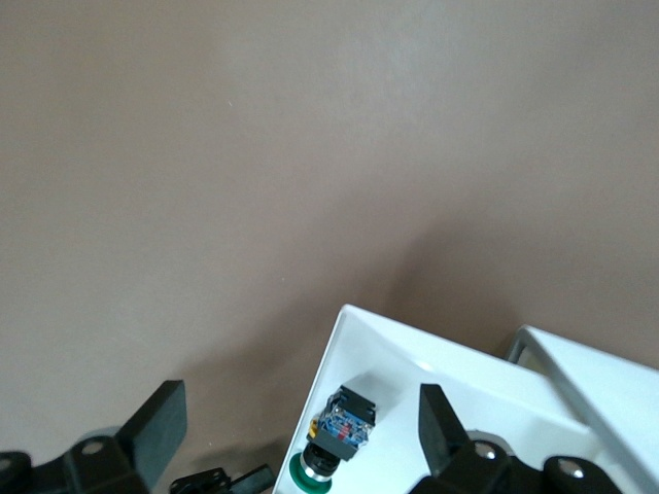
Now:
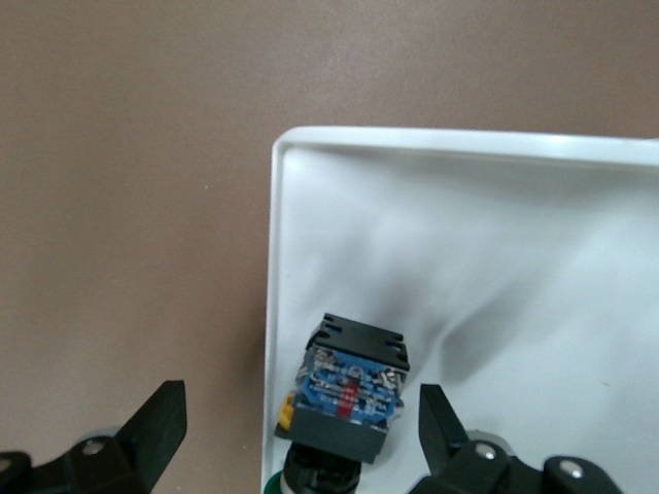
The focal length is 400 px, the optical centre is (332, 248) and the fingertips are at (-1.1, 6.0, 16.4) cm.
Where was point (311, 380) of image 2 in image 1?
[330, 419]
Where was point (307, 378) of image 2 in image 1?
[329, 418]
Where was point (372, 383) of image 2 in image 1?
[357, 427]
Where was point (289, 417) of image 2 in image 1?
[315, 432]
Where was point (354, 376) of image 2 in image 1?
[350, 423]
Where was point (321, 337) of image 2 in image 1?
[339, 401]
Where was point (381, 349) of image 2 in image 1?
[364, 412]
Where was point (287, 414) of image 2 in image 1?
[314, 430]
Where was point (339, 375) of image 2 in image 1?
[343, 420]
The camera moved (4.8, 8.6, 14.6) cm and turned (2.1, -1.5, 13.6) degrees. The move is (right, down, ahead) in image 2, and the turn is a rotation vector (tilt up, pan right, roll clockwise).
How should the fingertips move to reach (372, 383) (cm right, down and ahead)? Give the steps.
Match in image 1: (357, 427)
Lens distortion: small
Corrected for the turn = (357, 427) rotated by (-2.1, 1.5, -13.6) degrees = (412, 433)
Disparity in y = 433 - 383 = 50 px
Pixels from centre = 433 - 248 = 185 px
Depth = (focal length * move down - pixels from centre * move ahead) / disparity = (400 * 8.6 - 185 * 14.6) / 50 = (3440 - 2701) / 50 = 739 / 50 = 14.8 cm
Right of the camera = (x - centre x) * depth / focal length = (372 - 332) * 14.8 / 400 = 1.5 cm
Down from the camera = (y - centre y) * depth / focal length = (383 - 248) * 14.8 / 400 = 5.0 cm
Offset = (right, down, depth) - fingertips = (1.5, 5.0, 14.8) - (-1.1, 6.0, 16.4) = (2.6, -1.0, -1.6) cm
Between the fingers? maybe
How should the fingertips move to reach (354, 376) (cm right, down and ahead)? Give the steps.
Match in image 1: (350, 423)
Lens distortion: small
Corrected for the turn = (350, 423) rotated by (-2.1, 1.5, -13.6) degrees = (404, 431)
Disparity in y = 431 - 376 = 55 px
Pixels from centre = 431 - 248 = 183 px
Depth = (focal length * move down - pixels from centre * move ahead) / disparity = (400 * 8.6 - 183 * 14.6) / 55 = (3440 - 2671.8) / 55 = 768.2 / 55 = 14.0 cm
Right of the camera = (x - centre x) * depth / focal length = (354 - 332) * 14.0 / 400 = 0.8 cm
Down from the camera = (y - centre y) * depth / focal length = (376 - 248) * 14.0 / 400 = 4.5 cm
Offset = (right, down, depth) - fingertips = (0.8, 4.5, 14.0) - (-1.1, 6.0, 16.4) = (1.9, -1.5, -2.4) cm
Between the fingers? maybe
